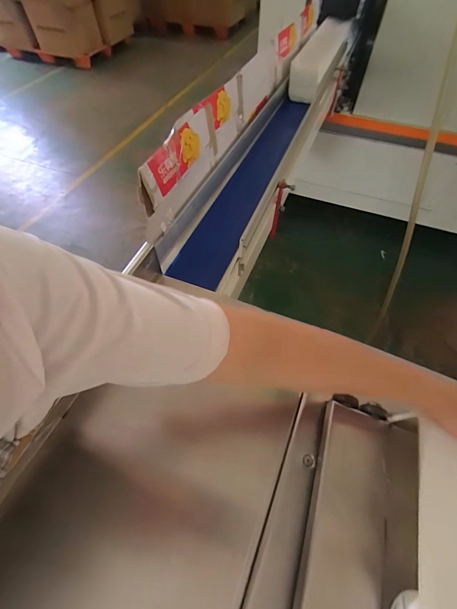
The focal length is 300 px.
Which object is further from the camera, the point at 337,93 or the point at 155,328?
the point at 337,93

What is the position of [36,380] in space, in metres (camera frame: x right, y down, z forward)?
(-0.109, 0.043, 0.169)

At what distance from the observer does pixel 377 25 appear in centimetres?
120.3

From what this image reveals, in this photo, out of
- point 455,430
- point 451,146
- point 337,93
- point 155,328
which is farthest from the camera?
point 451,146

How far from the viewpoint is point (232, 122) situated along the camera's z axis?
685 millimetres

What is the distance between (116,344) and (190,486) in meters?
0.682

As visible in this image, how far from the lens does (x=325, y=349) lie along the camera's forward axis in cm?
29.8

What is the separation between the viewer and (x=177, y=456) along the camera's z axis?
76.3cm

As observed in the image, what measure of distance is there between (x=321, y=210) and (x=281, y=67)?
1147 mm

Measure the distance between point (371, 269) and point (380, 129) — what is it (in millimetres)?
719

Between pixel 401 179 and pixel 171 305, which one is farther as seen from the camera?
pixel 401 179

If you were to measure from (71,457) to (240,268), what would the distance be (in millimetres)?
420

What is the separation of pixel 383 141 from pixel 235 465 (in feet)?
5.135

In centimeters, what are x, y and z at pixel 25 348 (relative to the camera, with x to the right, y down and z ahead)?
(-10.6, 2.3, 15.5)

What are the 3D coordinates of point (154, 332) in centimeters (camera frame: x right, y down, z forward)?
(-5.7, 2.2, 23.1)

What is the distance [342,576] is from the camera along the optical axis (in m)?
0.345

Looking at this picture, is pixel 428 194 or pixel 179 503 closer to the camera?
pixel 179 503

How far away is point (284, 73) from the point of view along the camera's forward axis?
0.916 metres

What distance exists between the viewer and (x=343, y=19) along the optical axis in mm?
1150

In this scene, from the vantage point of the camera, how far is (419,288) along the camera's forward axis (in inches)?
61.51

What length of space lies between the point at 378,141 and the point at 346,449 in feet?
5.016

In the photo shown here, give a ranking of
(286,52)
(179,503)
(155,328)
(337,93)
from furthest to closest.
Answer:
(337,93), (286,52), (179,503), (155,328)

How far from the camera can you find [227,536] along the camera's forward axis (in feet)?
2.146
